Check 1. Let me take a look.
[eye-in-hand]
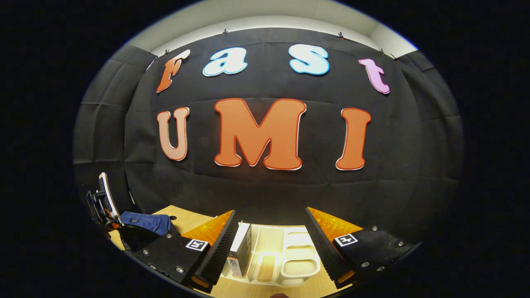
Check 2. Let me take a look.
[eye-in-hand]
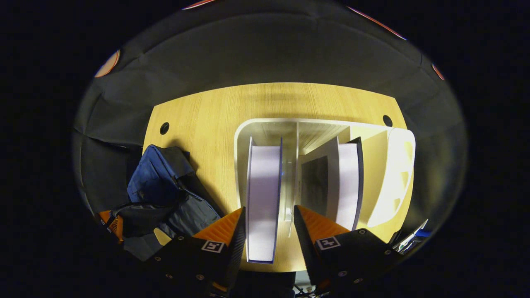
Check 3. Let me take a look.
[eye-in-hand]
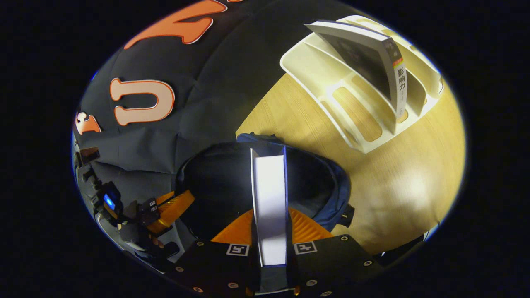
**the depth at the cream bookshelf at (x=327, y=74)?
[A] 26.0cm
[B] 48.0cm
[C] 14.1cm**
A

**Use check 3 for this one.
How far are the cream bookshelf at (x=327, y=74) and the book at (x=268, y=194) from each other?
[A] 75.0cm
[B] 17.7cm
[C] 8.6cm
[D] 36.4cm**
D

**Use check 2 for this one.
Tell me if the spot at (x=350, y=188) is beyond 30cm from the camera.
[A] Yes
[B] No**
B

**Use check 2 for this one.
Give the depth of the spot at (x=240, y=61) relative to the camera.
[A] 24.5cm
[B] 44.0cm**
A

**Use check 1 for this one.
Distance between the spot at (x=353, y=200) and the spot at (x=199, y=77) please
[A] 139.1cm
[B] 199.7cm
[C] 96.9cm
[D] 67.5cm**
C

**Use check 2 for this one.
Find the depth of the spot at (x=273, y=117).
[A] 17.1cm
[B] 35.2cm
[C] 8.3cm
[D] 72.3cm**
B

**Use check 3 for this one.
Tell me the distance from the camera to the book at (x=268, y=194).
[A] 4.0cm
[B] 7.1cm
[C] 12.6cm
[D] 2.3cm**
C

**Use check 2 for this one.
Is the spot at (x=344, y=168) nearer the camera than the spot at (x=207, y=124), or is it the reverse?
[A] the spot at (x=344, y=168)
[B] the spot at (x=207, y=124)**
A

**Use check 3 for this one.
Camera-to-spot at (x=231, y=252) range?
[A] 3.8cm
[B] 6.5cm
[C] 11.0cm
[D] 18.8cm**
B

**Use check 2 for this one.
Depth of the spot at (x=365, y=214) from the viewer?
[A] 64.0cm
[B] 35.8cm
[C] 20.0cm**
C

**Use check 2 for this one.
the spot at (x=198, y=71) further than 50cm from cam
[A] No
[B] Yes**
A

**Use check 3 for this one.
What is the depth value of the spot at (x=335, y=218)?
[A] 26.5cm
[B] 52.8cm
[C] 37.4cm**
A

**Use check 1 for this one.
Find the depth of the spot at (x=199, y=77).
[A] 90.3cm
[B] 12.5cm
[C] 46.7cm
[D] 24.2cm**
C

